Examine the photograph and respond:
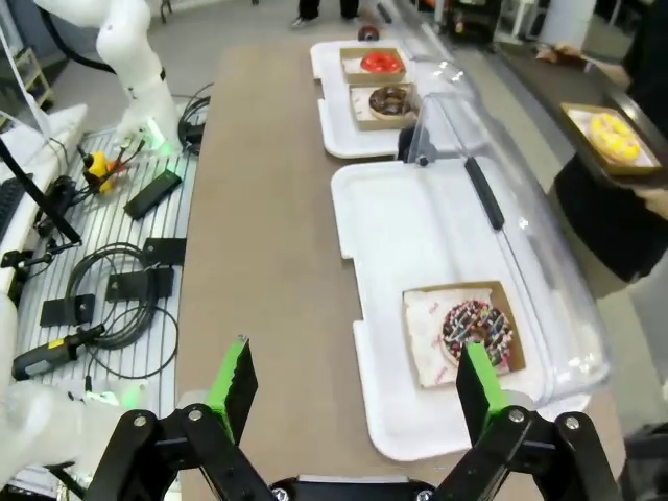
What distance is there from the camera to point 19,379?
21.74 inches

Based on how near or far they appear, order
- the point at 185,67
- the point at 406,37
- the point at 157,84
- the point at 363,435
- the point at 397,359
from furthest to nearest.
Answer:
1. the point at 185,67
2. the point at 157,84
3. the point at 406,37
4. the point at 397,359
5. the point at 363,435

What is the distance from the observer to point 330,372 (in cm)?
46.2

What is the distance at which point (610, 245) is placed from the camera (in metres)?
0.58

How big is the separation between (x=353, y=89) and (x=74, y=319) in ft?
2.50

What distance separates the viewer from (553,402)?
27.8cm

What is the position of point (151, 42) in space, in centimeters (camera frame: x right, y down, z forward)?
(-159.4, -188.8, 266.3)

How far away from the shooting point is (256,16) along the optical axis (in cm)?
276.4

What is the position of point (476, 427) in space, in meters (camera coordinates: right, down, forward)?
(0.047, 0.056, 0.112)

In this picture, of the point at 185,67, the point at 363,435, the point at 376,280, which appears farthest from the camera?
the point at 185,67

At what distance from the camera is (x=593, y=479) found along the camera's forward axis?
6.5 centimetres

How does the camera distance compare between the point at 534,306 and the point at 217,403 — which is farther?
the point at 534,306

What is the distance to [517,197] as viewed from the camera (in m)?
0.36

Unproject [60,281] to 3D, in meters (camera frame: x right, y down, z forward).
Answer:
(-0.624, 0.050, 0.705)

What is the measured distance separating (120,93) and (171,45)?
2.168ft

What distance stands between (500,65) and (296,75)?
7.552 ft

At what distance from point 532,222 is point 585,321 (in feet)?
0.36

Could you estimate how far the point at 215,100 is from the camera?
793mm

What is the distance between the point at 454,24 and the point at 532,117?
3.467ft

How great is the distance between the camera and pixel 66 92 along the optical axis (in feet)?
7.92

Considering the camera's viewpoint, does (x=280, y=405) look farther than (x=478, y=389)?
Yes

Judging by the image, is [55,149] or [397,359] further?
[55,149]

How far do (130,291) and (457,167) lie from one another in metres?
0.66
